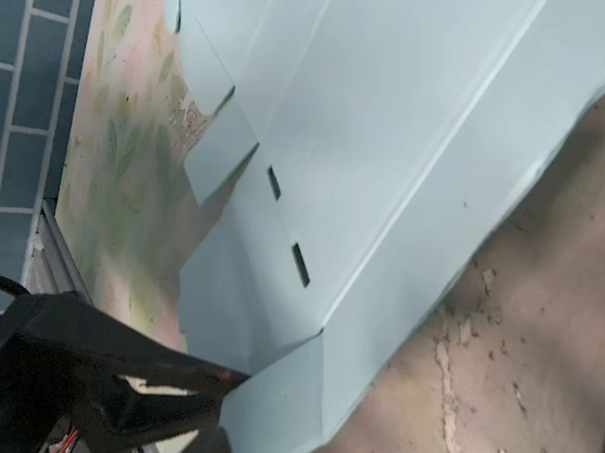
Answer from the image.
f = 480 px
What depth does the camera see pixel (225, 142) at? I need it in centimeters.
about 26.2 centimeters
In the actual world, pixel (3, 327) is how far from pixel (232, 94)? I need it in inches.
about 5.3 inches
